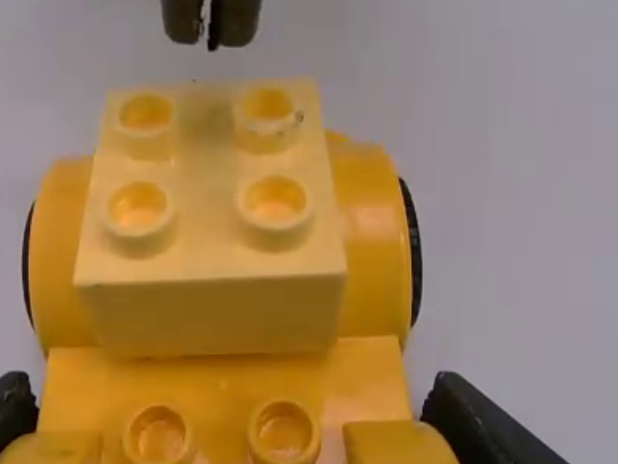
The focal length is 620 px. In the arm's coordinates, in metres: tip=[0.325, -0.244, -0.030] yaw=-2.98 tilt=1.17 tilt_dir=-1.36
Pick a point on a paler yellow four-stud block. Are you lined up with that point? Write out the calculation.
Paler yellow four-stud block: pixel (213, 318)
Spot straight below the gripper: (224, 410)
Gap right in the image ≈ 0.001 m
Gap up in the image ≈ 0.003 m
Image right, in the arm's axes = (cos(yaw), sin(yaw)) = (cos(-2.98), sin(-2.98)) = (-0.987, -0.161)
Image up, in the arm's axes = (-sin(yaw), cos(yaw)) = (0.161, -0.987)
Move = gap right · image right + gap up · image up = 0.001 · (-0.987, -0.161) + 0.003 · (0.161, -0.987) = (-0.001, -0.003) m
New position = tip + move = (0.325, -0.244) + (-0.001, -0.003) = (0.324, -0.247) m
Length of the move = √((-0.001)² + (-0.003)²) = 0.003 m
Lined up (within 0.02 m)? 0.003 < 0.02, so yes
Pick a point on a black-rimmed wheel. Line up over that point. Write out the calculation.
Black-rimmed wheel: pixel (409, 250)
Spot straight below the gripper: (224, 410)
Gap right in the image ≈ 0.029 m
Gap up in the image ≈ 0.015 m
Image right, in the arm's axes = (cos(yaw), sin(yaw)) = (cos(-2.98), sin(-2.98)) = (-0.987, -0.161)
Image up, in the arm's axes = (-sin(yaw), cos(yaw)) = (0.161, -0.987)
Move = gap right · image right + gap up · image up = 0.029 · (-0.987, -0.161) + 0.015 · (0.161, -0.987) = (-0.026, -0.019) m
New position = tip + move = (0.325, -0.244) + (-0.026, -0.019) = (0.299, -0.263) m
Length of the move = √((-0.026)² + (-0.019)²) = 0.032 m
Already lined up (within 0.02 m)? 0.032 ≥ 0.02, so no
